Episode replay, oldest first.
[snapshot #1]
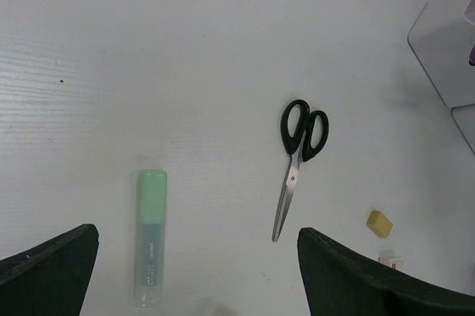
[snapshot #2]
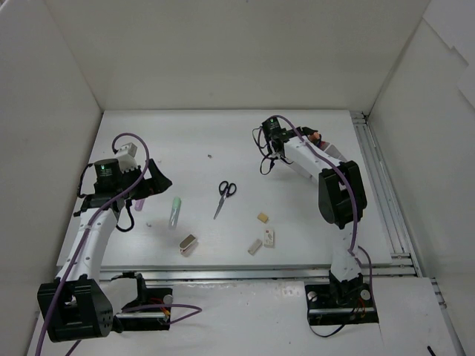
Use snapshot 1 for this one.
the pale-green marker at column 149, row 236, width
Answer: 0.9 in, roughly.
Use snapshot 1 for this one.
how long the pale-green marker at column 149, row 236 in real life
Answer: around 4.7 in
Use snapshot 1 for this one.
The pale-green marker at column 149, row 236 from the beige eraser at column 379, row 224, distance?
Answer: Roughly 12.0 in.
